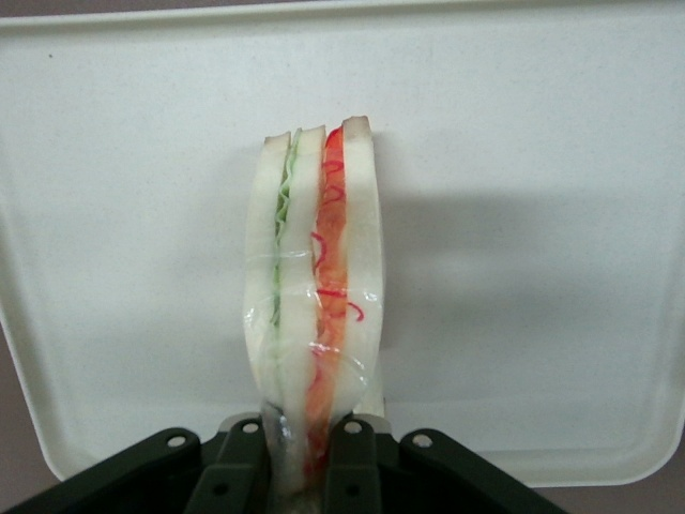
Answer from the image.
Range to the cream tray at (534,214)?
about 21.2 centimeters

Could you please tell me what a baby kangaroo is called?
A joey

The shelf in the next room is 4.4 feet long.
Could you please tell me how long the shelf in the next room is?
The shelf is 4.4 feet long.

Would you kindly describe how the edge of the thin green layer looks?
It looks wavy and ruffled.

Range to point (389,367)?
about 24.0 centimeters

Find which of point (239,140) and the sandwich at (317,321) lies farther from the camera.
point (239,140)

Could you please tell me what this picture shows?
A black gripper is holding a plastic-wrapped sandwich with green and orange-red fillings over a pale tray.

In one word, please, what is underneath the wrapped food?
Tray

